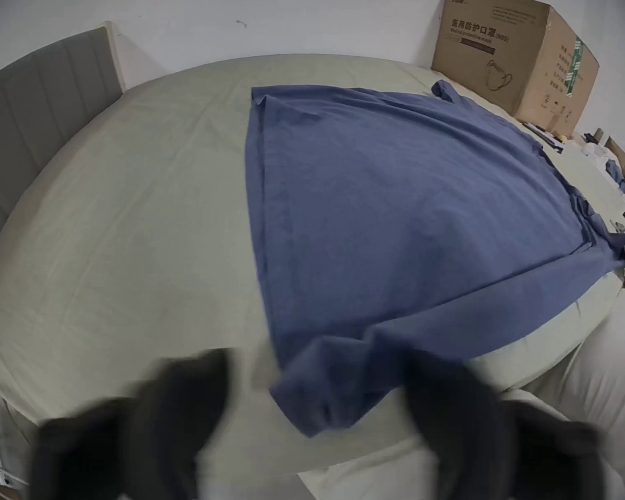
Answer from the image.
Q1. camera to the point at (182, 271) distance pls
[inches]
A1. 6.3 in

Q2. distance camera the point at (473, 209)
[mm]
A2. 201 mm

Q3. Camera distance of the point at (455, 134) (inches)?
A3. 11.9 in

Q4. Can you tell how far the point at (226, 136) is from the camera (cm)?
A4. 27.7 cm

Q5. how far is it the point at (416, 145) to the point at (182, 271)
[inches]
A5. 11.9 in

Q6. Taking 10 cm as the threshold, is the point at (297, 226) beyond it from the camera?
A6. yes

